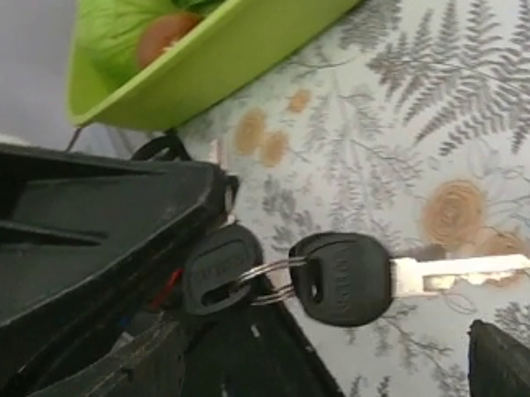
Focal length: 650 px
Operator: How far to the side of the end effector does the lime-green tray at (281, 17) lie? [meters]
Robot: left: 0.033
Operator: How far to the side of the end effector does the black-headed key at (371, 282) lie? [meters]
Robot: right: 0.011
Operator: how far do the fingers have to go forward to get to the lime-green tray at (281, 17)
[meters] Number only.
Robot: 0.315
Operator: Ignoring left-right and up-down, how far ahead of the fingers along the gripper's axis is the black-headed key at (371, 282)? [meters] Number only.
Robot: 0.012
